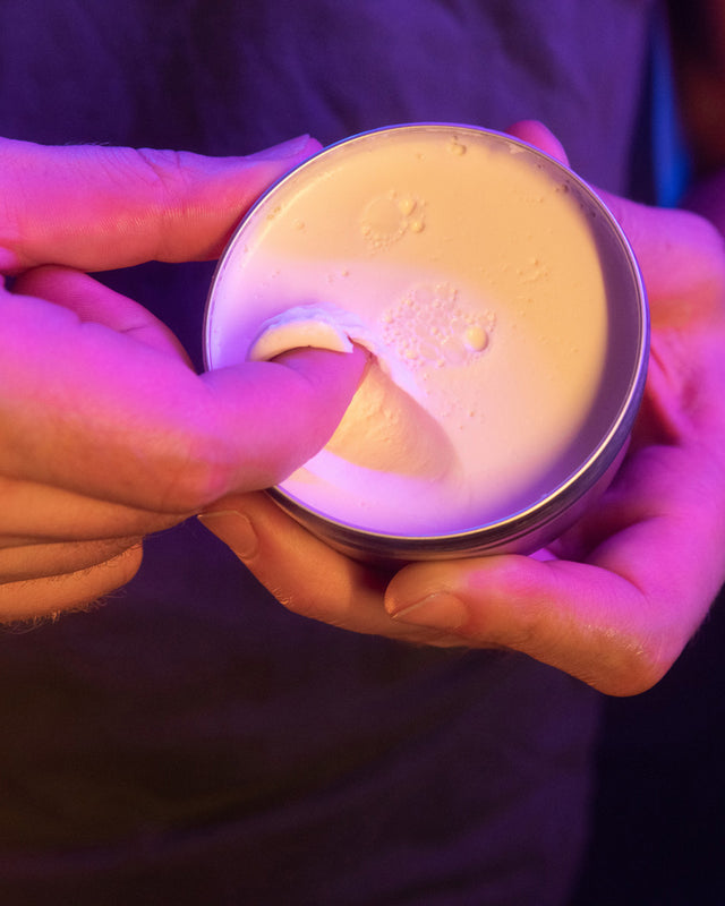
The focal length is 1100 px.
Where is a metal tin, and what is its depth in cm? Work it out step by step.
Position in the image: (608, 395)
Edges: (282, 181), (598, 494)
Span in the image = √((598 − 282)² + (494 − 181)²) = 445 px
Real span ≈ 7.9 cm
Depth = focal length × real span ÷ span in the image = 1100 × 7.9 ÷ 445 = 19.5 cm
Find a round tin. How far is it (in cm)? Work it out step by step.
Position in the image: (394, 236)
Edges: (309, 161), (608, 480)
Span in the image = √((608 − 309)² + (480 − 161)²) = 437 px
Real span ≈ 8.3 cm
Depth = focal length × real span ÷ span in the image = 1100 × 8.3 ÷ 437 = 20.9 cm
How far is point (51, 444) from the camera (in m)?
0.167
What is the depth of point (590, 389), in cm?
19.9
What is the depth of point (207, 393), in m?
0.171
